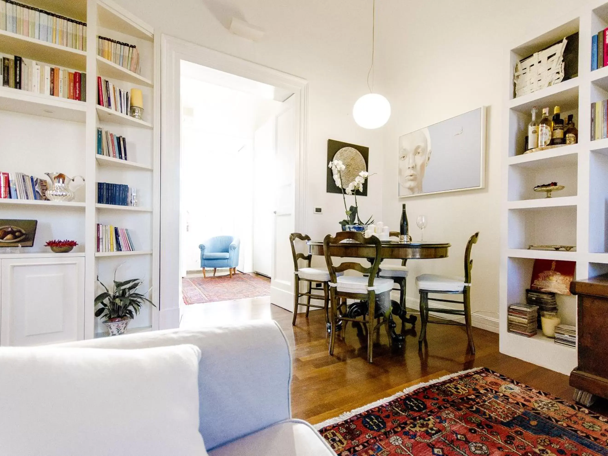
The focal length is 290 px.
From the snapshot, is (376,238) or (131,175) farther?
(131,175)

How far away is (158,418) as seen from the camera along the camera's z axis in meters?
0.51

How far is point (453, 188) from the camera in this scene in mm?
3006

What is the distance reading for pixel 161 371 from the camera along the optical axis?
1.80 feet

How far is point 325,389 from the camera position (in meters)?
1.70

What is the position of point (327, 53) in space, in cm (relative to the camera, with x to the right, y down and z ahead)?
(30, -215, 359)

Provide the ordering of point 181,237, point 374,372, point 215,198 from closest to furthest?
point 374,372, point 181,237, point 215,198

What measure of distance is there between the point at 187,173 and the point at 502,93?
5850 millimetres

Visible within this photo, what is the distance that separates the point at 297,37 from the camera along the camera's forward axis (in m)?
3.38

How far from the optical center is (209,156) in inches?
264

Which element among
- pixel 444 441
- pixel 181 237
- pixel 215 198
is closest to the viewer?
pixel 444 441

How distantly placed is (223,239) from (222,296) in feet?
7.75

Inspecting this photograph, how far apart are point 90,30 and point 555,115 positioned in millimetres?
3355

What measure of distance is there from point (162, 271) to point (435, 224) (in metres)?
2.87

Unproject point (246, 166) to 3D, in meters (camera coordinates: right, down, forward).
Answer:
(-1.24, -1.35, 6.51)

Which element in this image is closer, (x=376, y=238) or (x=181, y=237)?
(x=376, y=238)

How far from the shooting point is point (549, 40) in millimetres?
2044

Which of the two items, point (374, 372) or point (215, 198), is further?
point (215, 198)

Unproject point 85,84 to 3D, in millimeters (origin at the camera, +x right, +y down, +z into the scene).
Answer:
(-1623, -1072, 2272)

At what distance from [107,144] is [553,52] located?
3.41 meters

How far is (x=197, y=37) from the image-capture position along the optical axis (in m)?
2.87

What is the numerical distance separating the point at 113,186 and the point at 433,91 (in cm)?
338

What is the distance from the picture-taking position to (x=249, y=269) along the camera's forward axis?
6.65 m
